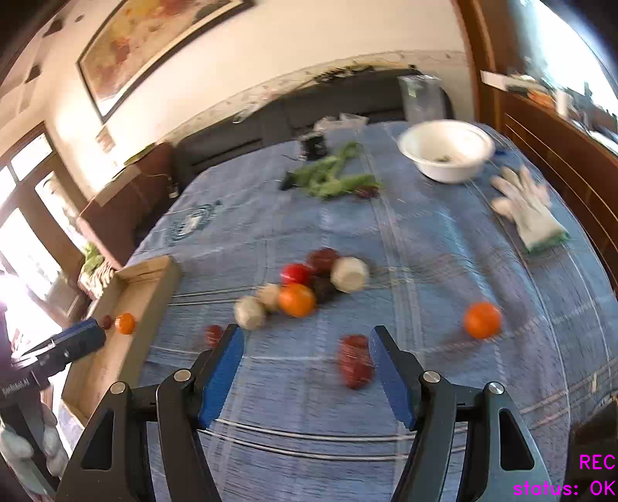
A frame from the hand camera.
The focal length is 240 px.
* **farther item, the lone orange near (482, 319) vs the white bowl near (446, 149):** The white bowl.
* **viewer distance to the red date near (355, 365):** 16.2 centimetres.
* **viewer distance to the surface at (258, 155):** 63.3 centimetres.
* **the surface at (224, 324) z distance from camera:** 25.5 centimetres.
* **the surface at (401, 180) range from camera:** 32.3 centimetres.
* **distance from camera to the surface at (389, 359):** 8.4 centimetres.
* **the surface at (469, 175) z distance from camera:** 26.0 centimetres.
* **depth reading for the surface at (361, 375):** 15.7 centimetres.
